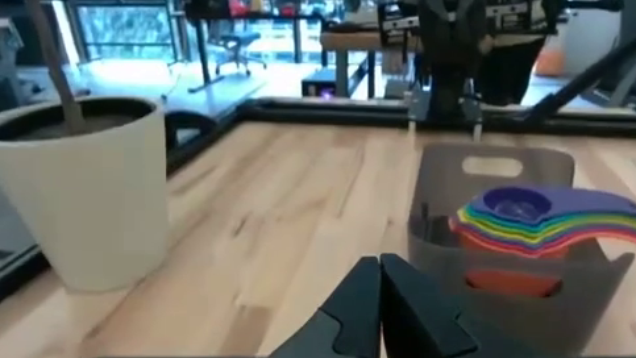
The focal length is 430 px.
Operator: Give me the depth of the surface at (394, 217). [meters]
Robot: 0.460
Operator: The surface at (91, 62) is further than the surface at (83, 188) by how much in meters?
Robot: 4.833
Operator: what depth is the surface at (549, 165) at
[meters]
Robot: 0.376
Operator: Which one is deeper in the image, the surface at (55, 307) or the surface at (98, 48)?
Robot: surface at (98, 48)
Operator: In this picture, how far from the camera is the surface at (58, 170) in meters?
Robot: 0.308
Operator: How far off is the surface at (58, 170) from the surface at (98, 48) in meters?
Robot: 5.405
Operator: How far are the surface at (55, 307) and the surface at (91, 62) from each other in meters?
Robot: 5.589
